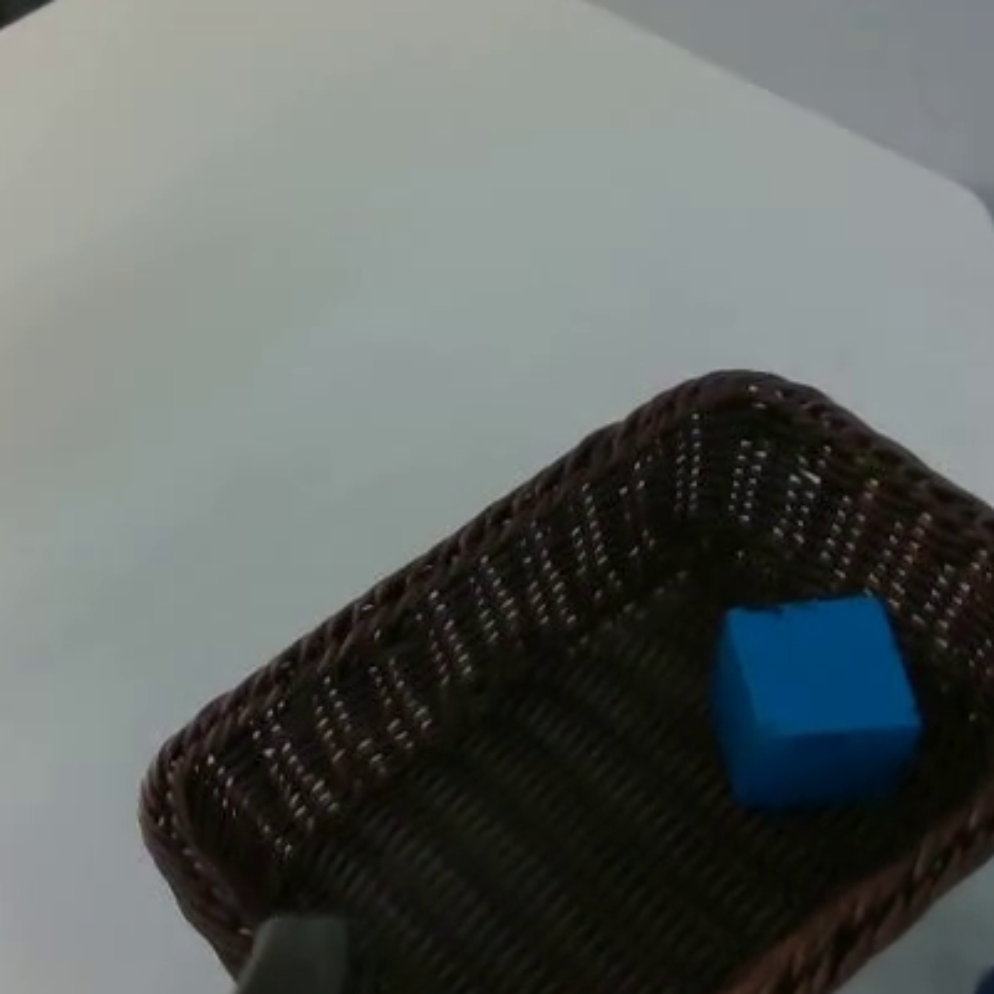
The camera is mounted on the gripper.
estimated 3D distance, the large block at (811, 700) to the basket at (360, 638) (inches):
5.7
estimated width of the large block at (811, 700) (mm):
64
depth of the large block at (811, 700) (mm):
478
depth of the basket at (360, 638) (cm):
50.8
